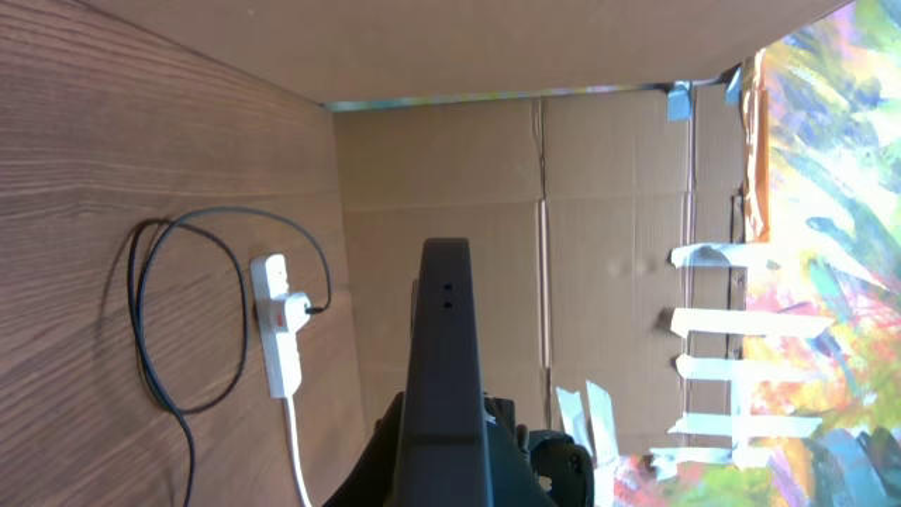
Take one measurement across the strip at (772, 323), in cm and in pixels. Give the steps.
True size ≈ 33.4 cm
Edge pixels: (670, 323), (829, 323)
Size in pixels = 829 - 670 = 159 px
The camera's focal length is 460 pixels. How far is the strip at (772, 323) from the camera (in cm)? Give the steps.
Depth = focal length · true size / size in pixels = 460 · 33.4 / 159 = 96.6 cm
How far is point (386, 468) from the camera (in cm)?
6.4
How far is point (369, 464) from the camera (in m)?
0.064
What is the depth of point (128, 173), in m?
0.422
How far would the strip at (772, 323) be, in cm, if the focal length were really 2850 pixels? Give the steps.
Depth = focal length · true size / size in pixels = 2850 · 33.4 / 159 = 598.7 cm
